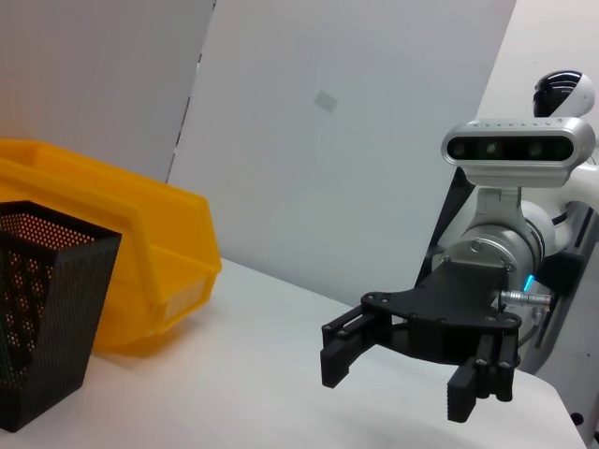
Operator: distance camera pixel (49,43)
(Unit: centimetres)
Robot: It's about 54.4 centimetres away.
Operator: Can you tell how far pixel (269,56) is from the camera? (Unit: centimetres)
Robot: It's 81.6 centimetres away.
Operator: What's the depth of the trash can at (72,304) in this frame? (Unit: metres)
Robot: 0.333 metres from the camera.
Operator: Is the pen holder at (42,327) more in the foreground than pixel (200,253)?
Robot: Yep.
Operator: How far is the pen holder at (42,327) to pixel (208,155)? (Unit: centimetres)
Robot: 55.9 centimetres or so.
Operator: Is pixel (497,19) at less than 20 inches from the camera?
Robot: Nope.
